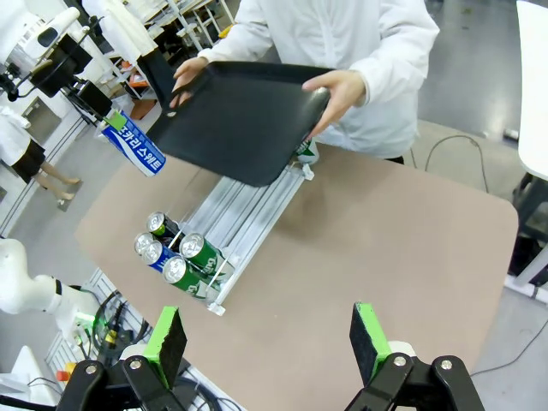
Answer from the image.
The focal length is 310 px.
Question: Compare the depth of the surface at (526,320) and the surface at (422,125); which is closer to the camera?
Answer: surface at (526,320)

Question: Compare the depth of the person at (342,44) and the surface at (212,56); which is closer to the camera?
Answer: person at (342,44)

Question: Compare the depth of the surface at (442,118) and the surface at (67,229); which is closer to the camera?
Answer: surface at (442,118)

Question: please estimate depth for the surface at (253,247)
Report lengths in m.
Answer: 0.665

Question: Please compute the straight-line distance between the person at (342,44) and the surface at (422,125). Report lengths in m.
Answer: 1.470

